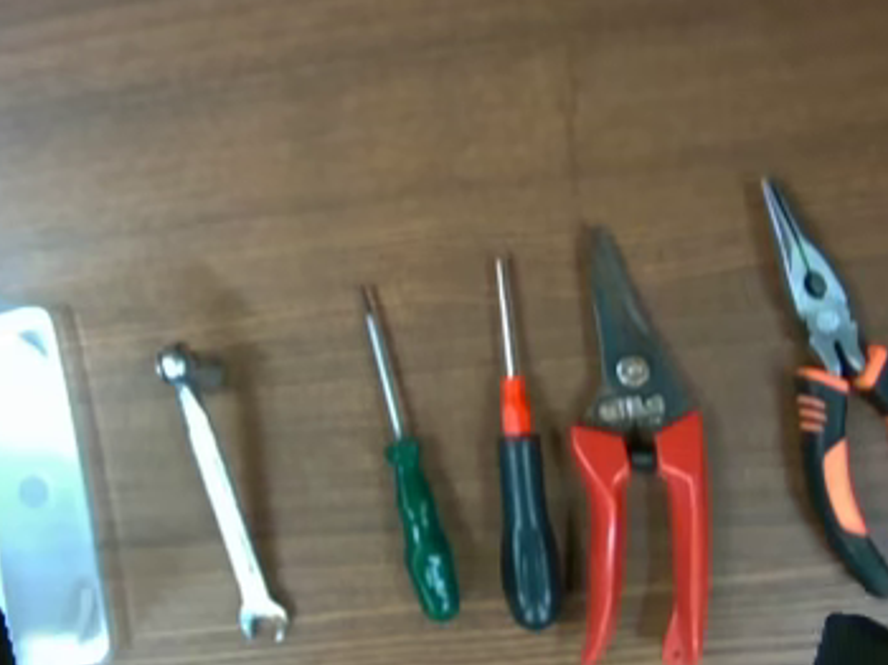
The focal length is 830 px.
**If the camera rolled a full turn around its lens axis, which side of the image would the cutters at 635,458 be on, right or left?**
Right

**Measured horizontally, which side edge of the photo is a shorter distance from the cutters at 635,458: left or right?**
Right

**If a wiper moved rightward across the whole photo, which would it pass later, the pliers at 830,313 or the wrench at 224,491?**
The pliers

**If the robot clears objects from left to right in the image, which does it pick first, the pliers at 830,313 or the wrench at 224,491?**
The wrench

